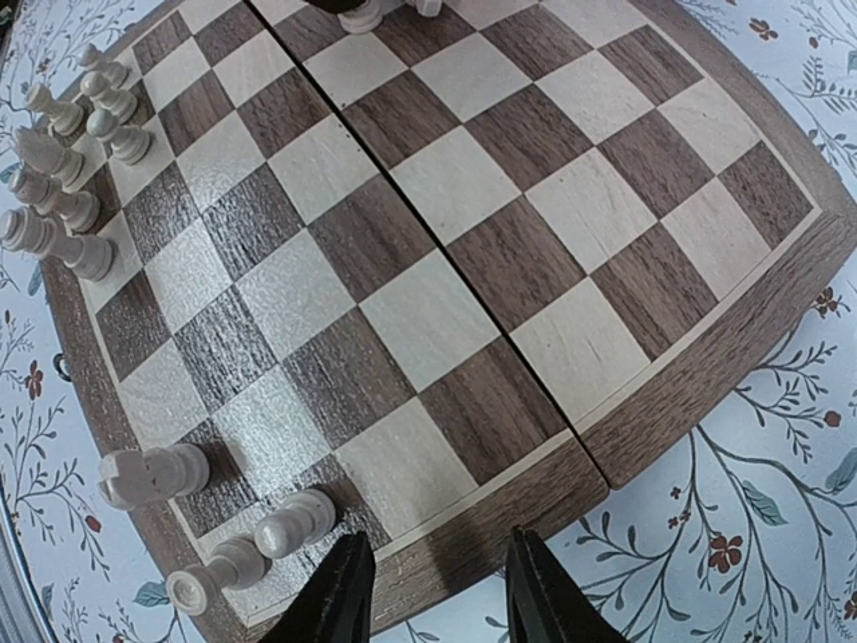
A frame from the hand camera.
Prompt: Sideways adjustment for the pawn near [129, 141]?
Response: 11.8 cm to the left.

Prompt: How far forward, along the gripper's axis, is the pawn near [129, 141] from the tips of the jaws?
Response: 9.6 cm.

